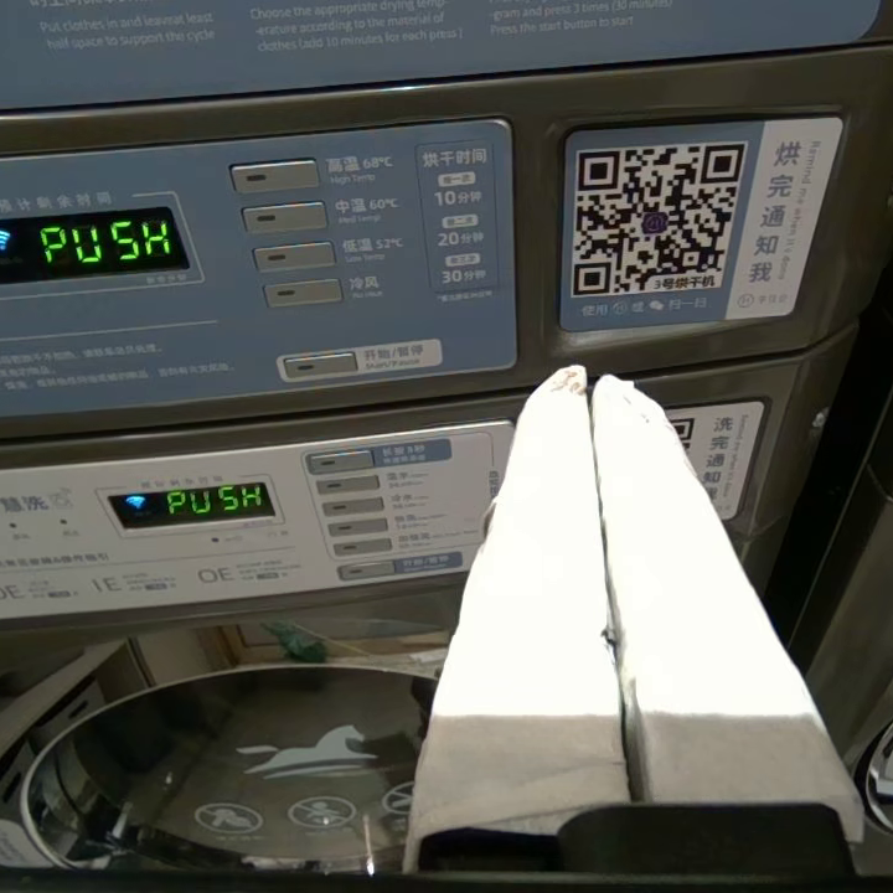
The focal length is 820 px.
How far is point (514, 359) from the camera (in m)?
0.34
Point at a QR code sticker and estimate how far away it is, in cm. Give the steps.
Pixel: (654, 190)
Edges: (574, 223), (735, 216)
Size in the image = sqrt((735 - 574)^2 + (223 - 216)^2) = 161 px
True size: about 6.4 cm
Distance from the camera = focal length * true size / size in the image = 820 * 6.4 / 161 = 32.6 cm
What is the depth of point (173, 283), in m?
0.30
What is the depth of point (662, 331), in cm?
35.3
